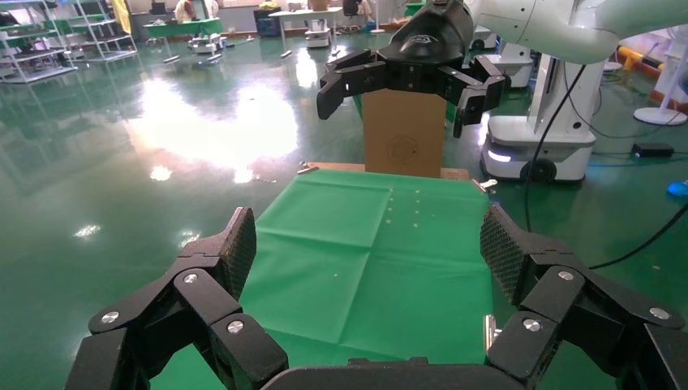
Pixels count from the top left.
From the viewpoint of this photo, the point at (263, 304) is 68.9 cm away.
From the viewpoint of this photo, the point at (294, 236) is 86.5 cm away.
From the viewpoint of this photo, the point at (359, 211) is 96.1 cm away.
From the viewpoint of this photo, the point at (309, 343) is 62.0 cm away.
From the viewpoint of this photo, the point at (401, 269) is 77.8 cm away.
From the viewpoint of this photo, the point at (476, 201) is 99.9 cm away.
